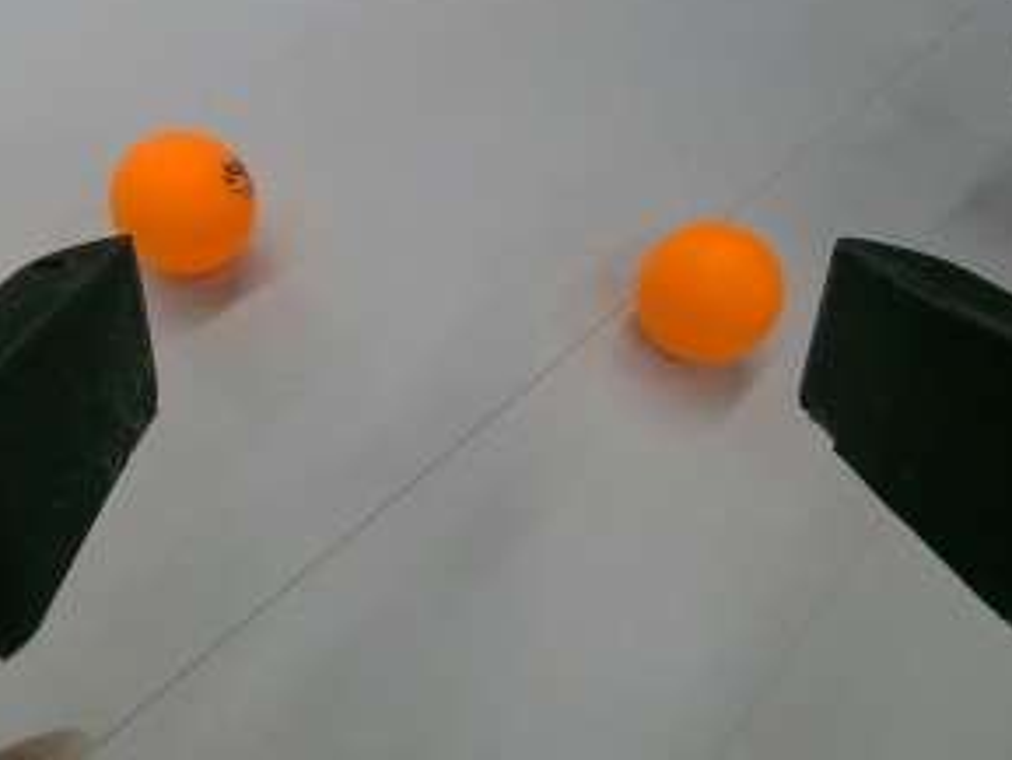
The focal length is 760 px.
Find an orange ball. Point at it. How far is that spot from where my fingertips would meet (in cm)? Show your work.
Where the fingertips would meet: pixel (463, 307), depth: about 10.8 cm
Orange ball: pixel (712, 281), depth: about 20.1 cm
Forward = object depth - fingertip depth = 20.1 - 10.8 = 9.3 cm
Right of the fingertips: about 7.0 cm
Down from the fingertips: about -1.1 cm
Total distance = sqrt(forward^2 + right^2 + down^2) = sqrt(9.3^2 + 7.0^2 + (-1.1)^2) = 11.7 cm
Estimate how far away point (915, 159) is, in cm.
30.1
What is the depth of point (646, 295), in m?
0.215
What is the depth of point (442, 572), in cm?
18.3
